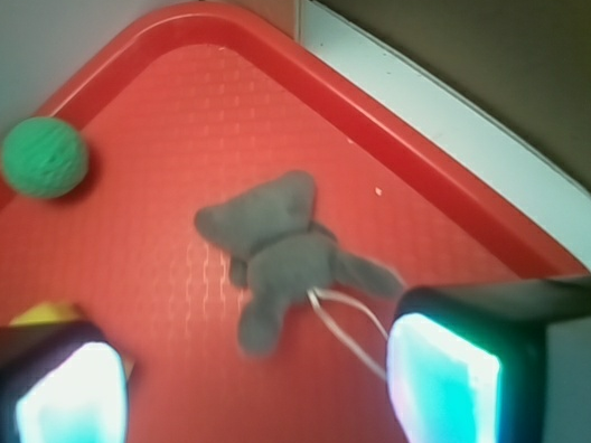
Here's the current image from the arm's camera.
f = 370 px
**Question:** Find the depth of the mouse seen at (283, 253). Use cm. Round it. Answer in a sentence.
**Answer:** The mouse seen at (283, 253) sits 14 cm from the camera.

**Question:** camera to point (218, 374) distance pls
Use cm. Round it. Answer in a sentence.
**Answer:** The z-distance from the camera to point (218, 374) is 17 cm.

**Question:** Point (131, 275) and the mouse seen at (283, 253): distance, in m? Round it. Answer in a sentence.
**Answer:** distance from point (131, 275) to the mouse seen at (283, 253) is roughly 0.09 m

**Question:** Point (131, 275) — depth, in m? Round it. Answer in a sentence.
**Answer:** From where the picture was taken, point (131, 275) is about 0.18 m away.

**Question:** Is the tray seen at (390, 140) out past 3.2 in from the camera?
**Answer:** Yes

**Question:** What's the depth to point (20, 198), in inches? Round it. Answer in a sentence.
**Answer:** Point (20, 198) lies at roughly 7 in from the camera.

